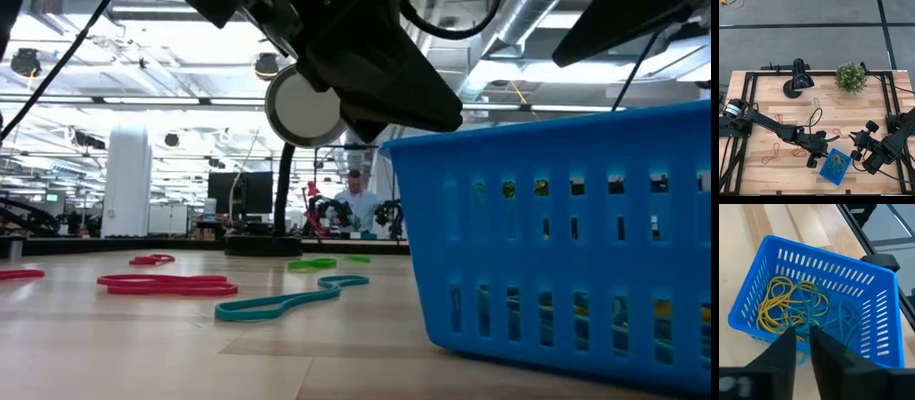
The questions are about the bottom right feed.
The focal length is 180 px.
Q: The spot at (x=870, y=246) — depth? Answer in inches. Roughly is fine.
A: Roughly 12 inches from the viewpoint.
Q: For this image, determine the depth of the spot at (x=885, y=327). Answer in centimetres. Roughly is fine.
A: Depth: 19 centimetres.
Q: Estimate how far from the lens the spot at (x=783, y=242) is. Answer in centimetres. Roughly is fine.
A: About 19 centimetres.
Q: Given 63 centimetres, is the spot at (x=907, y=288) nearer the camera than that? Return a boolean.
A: false
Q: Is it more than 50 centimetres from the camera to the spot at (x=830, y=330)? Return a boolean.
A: false
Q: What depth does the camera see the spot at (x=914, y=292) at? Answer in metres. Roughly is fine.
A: I'd estimate 0.85 metres.
